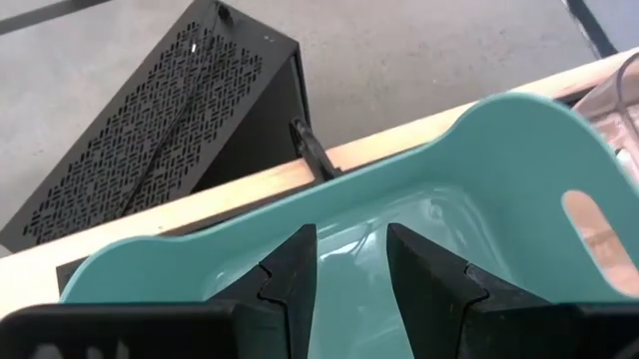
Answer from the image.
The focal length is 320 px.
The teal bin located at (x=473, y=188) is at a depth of 24.4 cm.
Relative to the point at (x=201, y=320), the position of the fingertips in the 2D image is higher.
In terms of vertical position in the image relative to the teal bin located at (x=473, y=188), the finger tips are further down.
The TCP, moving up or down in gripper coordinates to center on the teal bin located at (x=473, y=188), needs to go 3.2 cm down.
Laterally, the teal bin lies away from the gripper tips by 10.4 cm to the right.
